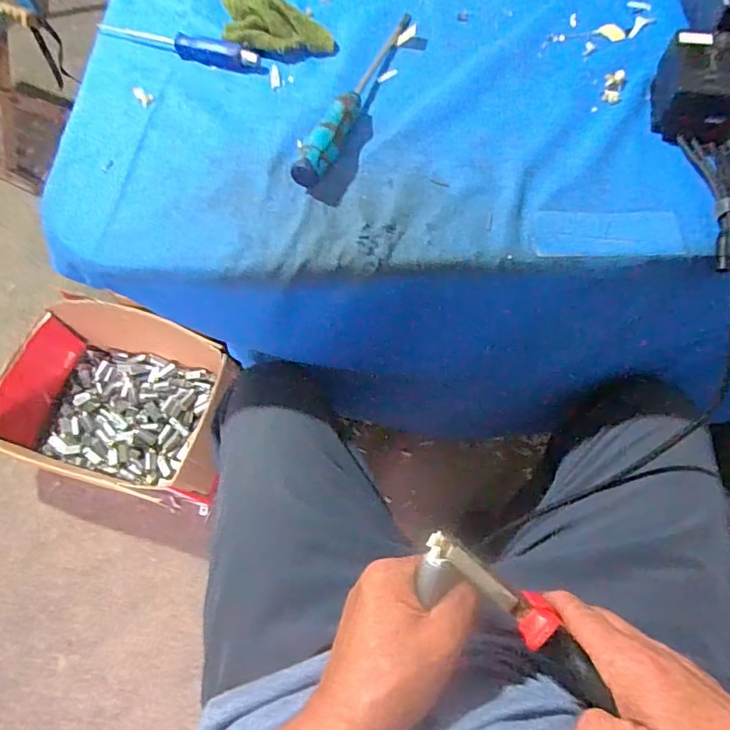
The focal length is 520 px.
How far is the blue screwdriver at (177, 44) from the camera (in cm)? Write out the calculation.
Edge pixels: (98, 26), (261, 64)
True size across the line of sight ≈ 17.0 cm
Size in pixels = √((261 - 98)² + (64 - 26)²) = 167 px
Distance = focal length · true size / size in pixels = 520 · 17.0 / 167 = 52.9 cm
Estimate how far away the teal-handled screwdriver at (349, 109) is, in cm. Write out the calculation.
Edge pixels: (411, 23), (292, 179)
True size across the line of sight ≈ 17.9 cm
Size in pixels = √((411 - 292)² + (179 - 23)²) = 196 px
Distance = focal length · true size / size in pixels = 520 · 17.9 / 196 = 47.5 cm
